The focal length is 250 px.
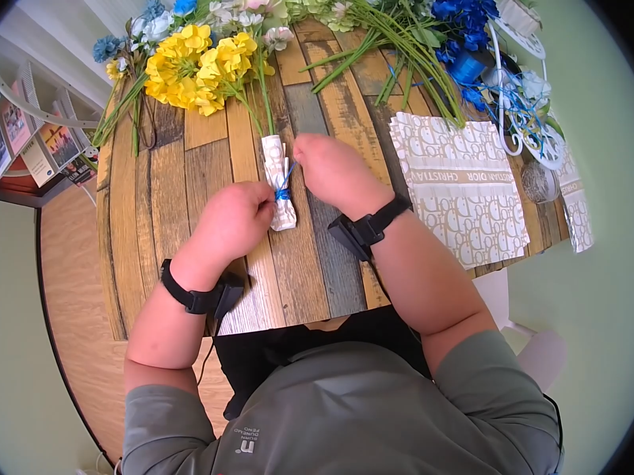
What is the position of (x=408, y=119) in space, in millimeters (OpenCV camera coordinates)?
(166, -211, 377)

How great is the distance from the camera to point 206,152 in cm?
37.6

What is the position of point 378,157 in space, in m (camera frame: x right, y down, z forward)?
(0.102, -0.132, 0.382)

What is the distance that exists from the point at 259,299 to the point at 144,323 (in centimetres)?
17.8

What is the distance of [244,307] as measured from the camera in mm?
355

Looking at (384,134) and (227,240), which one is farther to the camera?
(384,134)

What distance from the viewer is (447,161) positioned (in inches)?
14.86

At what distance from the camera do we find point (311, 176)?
30.2cm

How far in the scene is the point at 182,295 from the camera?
26.1cm

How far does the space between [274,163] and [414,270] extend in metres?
0.240

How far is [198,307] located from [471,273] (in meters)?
0.437

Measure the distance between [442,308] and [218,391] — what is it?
1205 mm

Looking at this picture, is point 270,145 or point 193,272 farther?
point 270,145

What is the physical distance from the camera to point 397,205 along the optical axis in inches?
11.17

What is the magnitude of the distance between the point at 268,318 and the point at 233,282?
0.266ft

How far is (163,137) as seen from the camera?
1.228ft

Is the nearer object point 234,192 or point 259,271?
point 234,192

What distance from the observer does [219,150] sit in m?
0.377

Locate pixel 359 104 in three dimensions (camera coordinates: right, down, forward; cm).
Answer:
(7.9, -24.0, 39.0)

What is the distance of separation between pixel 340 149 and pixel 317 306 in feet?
0.738

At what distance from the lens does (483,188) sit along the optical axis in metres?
0.372
